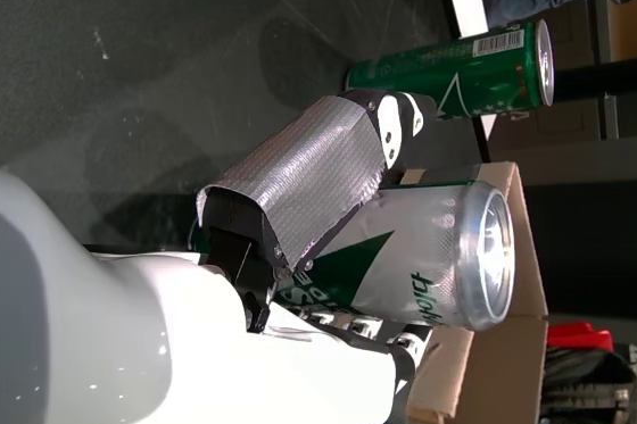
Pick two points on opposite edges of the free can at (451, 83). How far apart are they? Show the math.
Physical size ~ 4.6 cm
Edges: (442, 43), (459, 116)
Size in the image = sqrt((459 - 442)**2 + (116 - 43)**2) = 75 px
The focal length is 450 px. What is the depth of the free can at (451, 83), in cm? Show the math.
Distance = focal length * physical size / size in the image = 450 * 4.6 / 75 = 27.6 cm
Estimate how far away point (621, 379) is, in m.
1.086
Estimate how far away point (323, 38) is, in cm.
29.3
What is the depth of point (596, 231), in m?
2.252
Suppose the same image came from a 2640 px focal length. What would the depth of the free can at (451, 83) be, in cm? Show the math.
Distance = focal length * physical size / size in the image = 2640 * 4.6 / 75 = 161.9 cm
